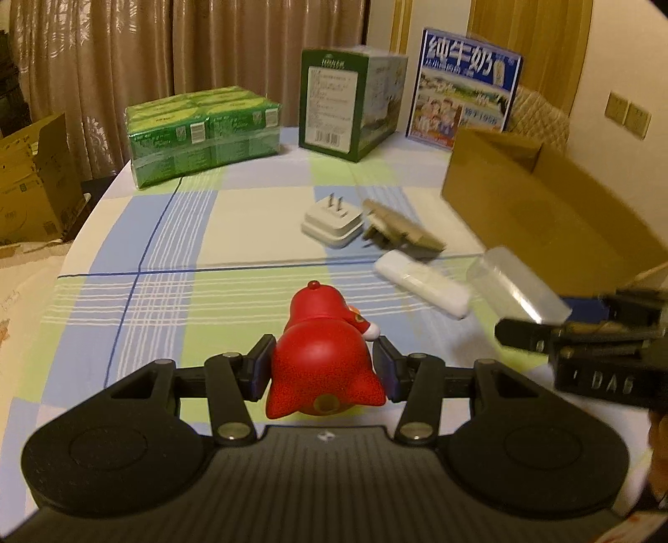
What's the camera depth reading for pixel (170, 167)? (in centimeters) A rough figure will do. It's roughly 44 cm from the lens.
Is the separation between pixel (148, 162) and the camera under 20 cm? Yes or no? No
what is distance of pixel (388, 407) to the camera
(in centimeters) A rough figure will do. Approximately 23 cm.
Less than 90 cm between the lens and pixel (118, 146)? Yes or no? No
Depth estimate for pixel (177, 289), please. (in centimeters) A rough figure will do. Close to 30 cm.
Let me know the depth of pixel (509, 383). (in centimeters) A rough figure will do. Roughly 8 cm.
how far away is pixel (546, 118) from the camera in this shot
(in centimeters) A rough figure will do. Maybe 67 cm.
